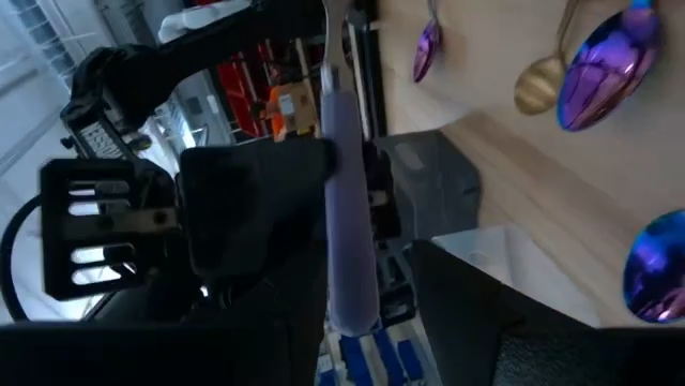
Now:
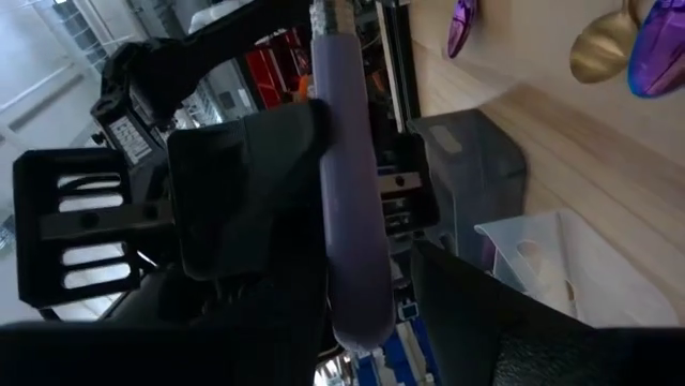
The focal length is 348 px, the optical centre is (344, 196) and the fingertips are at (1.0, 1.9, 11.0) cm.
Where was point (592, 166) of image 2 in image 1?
[533, 187]
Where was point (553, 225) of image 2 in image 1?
[502, 238]
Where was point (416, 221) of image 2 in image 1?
[381, 233]
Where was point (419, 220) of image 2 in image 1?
[383, 232]
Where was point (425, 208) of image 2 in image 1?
[389, 222]
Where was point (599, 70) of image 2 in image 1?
[537, 104]
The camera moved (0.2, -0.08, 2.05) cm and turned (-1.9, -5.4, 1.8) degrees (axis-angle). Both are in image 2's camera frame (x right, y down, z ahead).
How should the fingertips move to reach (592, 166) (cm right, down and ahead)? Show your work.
Same point in image 1: (533, 187)
Lens distortion: small, but the parallax is too slight for a reliable depth
Depth ≈ 26.2 cm
Right of the camera ≈ 18.9 cm
Down from the camera ≈ -2.3 cm
From the fingertips = (right, down, depth) − fingertips = (18.9, -2.3, 26.2) − (1.0, 1.9, 11.0) = (17.9, -4.2, 15.2) cm
Would closing now pinch that exact spot? no
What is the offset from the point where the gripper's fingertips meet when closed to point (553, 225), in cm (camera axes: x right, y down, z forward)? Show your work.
Same point in image 1: (502, 238)
Lens distortion: small, but the parallax is too slight for a reliable depth
Depth ≈ 29.1 cm
Right of the camera ≈ 17.7 cm
Down from the camera ≈ 2.5 cm
From the fingertips = (right, down, depth) − fingertips = (17.7, 2.5, 29.1) − (1.0, 1.9, 11.0) = (16.7, 0.6, 18.1) cm
Would closing now pinch that exact spot? no
